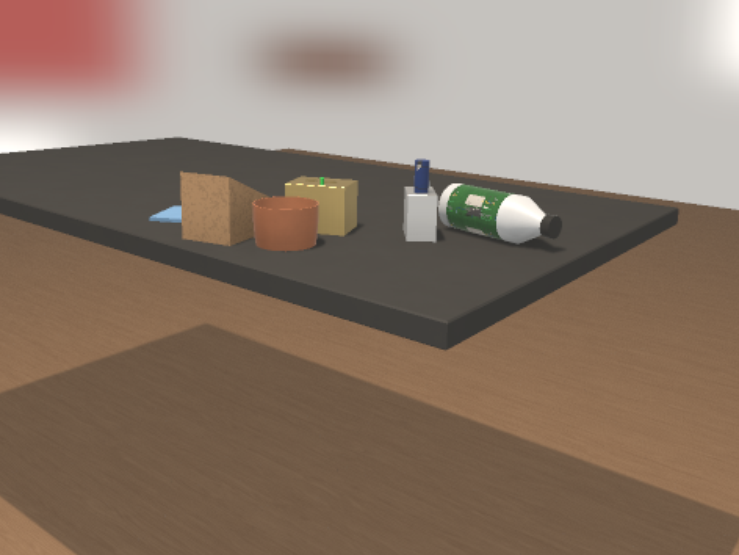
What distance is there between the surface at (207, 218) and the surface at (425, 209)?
282 millimetres

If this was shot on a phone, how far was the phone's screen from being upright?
17 deg

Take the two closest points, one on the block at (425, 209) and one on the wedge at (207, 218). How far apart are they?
158 millimetres

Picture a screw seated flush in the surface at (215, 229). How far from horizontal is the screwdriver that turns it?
0 deg

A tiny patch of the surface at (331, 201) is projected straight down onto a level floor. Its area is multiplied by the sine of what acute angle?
0 deg

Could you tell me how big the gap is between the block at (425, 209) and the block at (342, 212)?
68 millimetres

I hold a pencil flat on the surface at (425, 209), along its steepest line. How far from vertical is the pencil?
0 deg

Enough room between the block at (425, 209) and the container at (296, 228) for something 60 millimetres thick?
Yes

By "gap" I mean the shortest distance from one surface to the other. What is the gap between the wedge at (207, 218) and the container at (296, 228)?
12 millimetres

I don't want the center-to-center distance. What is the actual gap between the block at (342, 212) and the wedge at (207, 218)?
7 millimetres

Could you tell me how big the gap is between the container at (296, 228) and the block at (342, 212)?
20 millimetres

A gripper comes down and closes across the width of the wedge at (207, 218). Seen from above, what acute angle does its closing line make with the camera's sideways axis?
25 deg

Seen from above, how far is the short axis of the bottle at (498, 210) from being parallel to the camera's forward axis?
48 deg

